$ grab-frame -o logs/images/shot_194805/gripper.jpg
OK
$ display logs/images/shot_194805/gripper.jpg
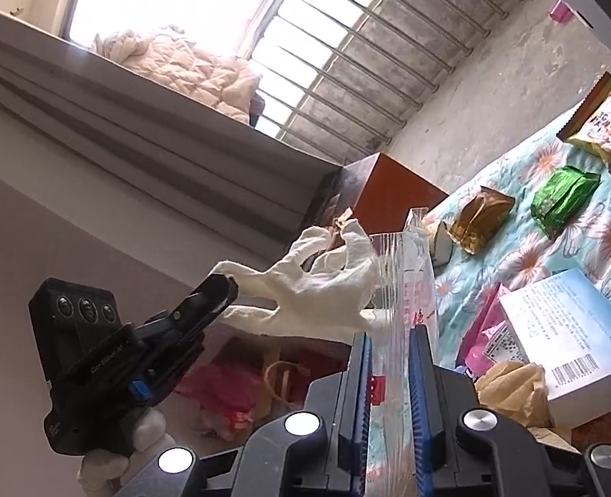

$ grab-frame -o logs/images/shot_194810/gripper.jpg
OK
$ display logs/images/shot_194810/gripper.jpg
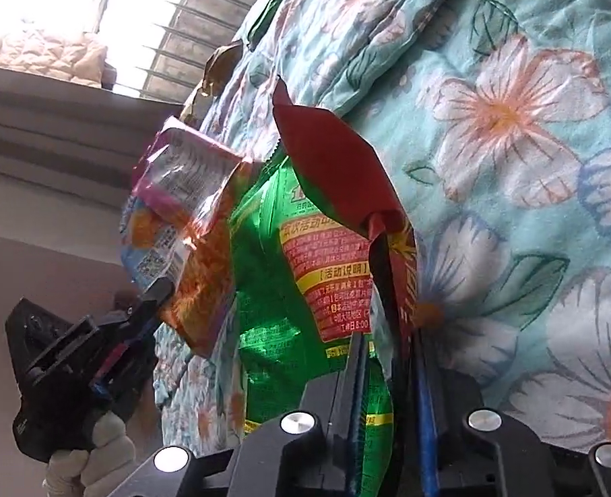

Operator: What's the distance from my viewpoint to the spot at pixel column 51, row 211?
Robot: 1341mm
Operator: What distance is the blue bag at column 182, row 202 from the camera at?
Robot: 287mm
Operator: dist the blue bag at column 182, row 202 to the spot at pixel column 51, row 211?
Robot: 1373mm
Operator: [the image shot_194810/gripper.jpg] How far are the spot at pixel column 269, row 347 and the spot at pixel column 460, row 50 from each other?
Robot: 152mm
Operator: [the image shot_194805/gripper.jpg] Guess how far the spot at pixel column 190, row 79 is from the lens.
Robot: 1821mm
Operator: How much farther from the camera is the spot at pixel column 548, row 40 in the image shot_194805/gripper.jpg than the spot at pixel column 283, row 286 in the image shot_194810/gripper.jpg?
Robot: 1108mm
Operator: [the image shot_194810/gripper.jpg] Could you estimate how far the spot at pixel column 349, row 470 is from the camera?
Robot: 71mm
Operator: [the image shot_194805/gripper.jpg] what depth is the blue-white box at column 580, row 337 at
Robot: 208mm
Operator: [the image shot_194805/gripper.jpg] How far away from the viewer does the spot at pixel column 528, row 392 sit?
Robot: 200mm
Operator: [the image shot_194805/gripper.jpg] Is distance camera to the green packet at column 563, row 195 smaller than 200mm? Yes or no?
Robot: no
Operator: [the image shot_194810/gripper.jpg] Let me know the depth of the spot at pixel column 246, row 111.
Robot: 344mm
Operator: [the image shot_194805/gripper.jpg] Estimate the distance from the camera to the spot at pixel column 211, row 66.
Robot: 1919mm
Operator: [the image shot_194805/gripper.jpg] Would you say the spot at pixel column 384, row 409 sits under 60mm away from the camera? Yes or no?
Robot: no
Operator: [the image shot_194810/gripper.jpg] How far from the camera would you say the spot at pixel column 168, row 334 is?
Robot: 441mm
